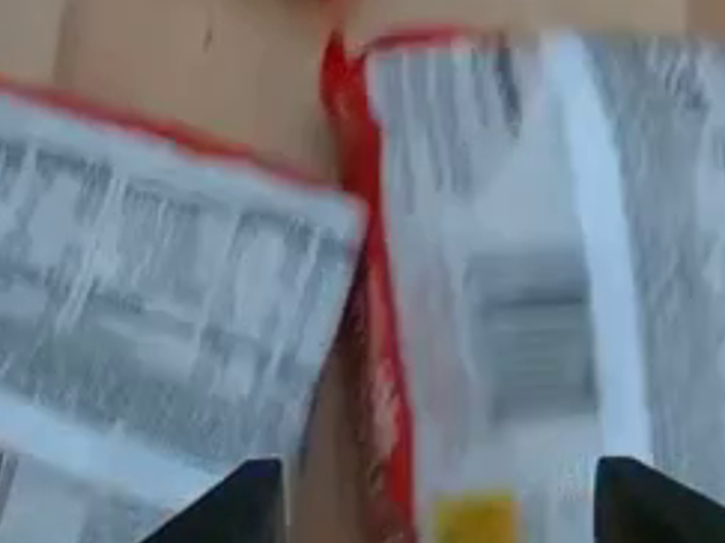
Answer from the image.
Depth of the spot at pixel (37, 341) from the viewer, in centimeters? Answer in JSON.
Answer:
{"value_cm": 15.0}
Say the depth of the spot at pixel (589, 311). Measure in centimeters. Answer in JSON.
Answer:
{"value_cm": 16.3}
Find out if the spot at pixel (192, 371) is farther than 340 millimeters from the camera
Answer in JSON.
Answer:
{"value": false}
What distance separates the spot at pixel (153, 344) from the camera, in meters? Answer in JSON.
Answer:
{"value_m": 0.157}
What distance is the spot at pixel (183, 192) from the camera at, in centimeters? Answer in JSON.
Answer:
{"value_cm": 16.7}
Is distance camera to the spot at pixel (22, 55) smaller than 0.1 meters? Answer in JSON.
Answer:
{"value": false}
